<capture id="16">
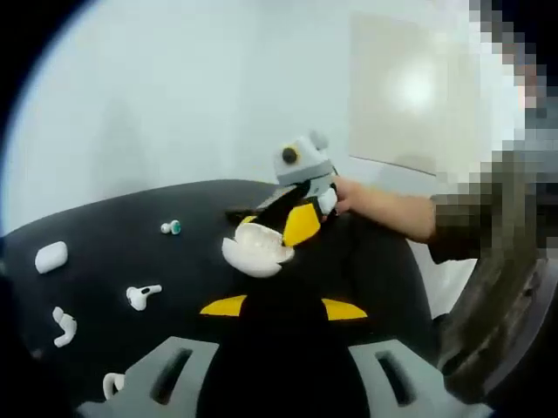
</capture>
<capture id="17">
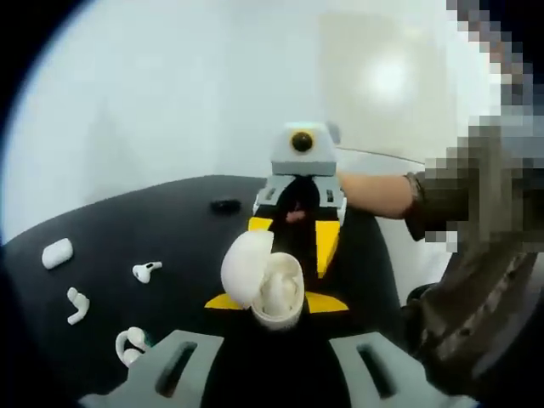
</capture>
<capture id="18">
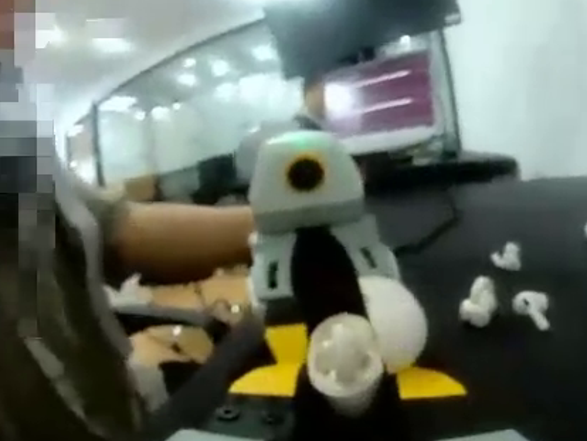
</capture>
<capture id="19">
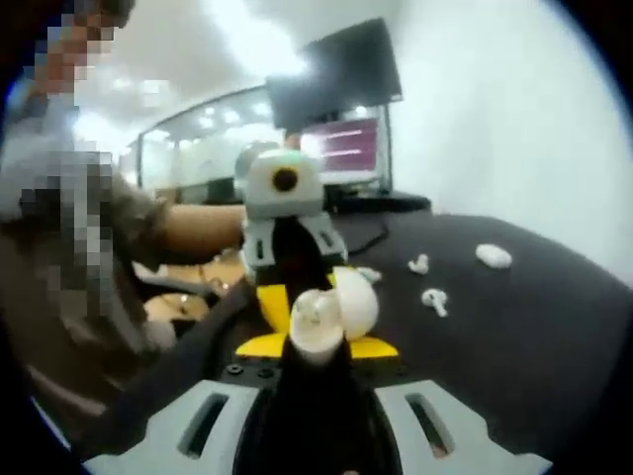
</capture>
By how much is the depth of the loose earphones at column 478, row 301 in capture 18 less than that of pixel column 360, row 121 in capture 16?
41.0 cm
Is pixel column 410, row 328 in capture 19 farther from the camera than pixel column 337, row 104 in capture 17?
no
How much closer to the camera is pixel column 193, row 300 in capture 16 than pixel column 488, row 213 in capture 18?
23.8 cm
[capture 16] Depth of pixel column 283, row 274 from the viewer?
around 16.5 cm
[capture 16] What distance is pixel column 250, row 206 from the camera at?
around 38.1 cm
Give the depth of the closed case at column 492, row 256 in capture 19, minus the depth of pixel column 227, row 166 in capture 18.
-225.3 cm
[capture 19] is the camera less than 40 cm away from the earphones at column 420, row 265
yes
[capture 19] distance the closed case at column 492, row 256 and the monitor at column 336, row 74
around 77.8 cm
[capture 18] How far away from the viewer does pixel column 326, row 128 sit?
around 91.8 cm
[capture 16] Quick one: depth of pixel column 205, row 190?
around 51.9 cm
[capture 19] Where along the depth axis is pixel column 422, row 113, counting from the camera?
around 115.9 cm
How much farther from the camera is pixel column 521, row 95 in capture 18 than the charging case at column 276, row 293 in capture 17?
80.8 cm
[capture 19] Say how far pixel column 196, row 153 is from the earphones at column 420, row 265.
around 350.8 cm
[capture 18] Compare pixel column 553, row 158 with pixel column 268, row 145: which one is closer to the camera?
pixel column 268, row 145
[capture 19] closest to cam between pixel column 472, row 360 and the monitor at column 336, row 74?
pixel column 472, row 360
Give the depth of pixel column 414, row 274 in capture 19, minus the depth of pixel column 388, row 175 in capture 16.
-34.2 cm
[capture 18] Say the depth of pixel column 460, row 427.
around 5.3 cm
